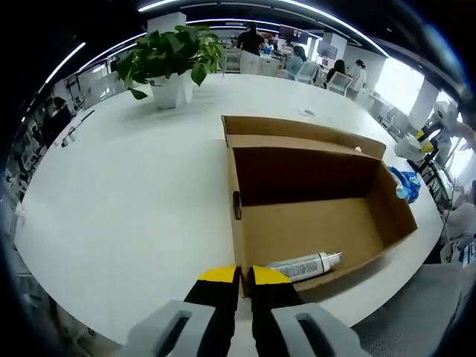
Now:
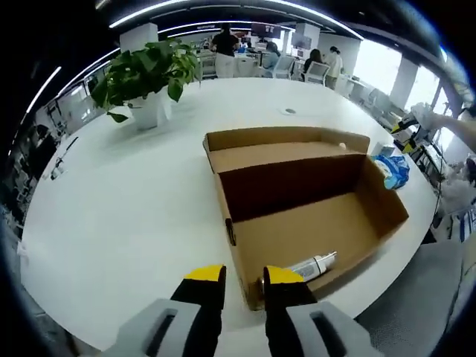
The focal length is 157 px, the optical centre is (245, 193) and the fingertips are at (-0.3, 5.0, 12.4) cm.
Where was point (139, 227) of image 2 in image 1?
[143, 201]
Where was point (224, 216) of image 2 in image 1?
[233, 188]
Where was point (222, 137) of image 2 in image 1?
[240, 122]
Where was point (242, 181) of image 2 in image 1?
[255, 162]
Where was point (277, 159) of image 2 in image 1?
[294, 146]
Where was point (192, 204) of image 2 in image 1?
[201, 185]
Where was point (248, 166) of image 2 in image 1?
[264, 146]
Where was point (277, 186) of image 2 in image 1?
[290, 174]
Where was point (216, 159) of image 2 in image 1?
[231, 140]
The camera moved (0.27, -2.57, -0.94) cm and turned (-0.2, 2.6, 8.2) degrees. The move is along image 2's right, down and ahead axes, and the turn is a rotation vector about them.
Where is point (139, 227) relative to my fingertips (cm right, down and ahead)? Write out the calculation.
In image 1: (143, 201)
Lens distortion: too large to triangulate
Estimated depth ~ 22.8 cm
Right of the camera ~ -18.8 cm
Down from the camera ~ 6.1 cm
From the fingertips = (right, down, depth) - fingertips = (-18.8, 6.1, 22.8) - (-0.3, 5.0, 12.4) = (-18.5, 1.1, 10.4) cm
Between the fingers? no
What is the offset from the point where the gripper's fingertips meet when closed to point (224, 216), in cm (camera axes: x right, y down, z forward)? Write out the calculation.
In image 1: (233, 188)
Lens distortion: small
With the camera's turn undone = (233, 188) rotated by (0.2, -2.6, -8.2) degrees = (225, 190)
Disparity in y = 190 - 216 = -26 px
Pixels from centre = 190 - 193 = -3 px
Depth = (focal length * move down - pixels from centre * move ahead) / disparity = (157 * (-2.57) - (-3) * (-0.94)) / (-26) = (-403.49 - 2.82) / (-26) = -406.31 / (-26) = 15.6 cm
Right of the camera = (x - centre x) * depth / focal length = (224 - 245) * 15.6 / 157 = -2.1 cm
Down from the camera = (y - centre y) * depth / focal length = (216 - 193) * 15.6 / 157 = 2.3 cm
From the fingertips = (right, down, depth) - fingertips = (-2.1, 2.3, 15.6) - (-0.3, 5.0, 12.4) = (-1.8, -2.7, 3.2) cm
Between the fingers? no
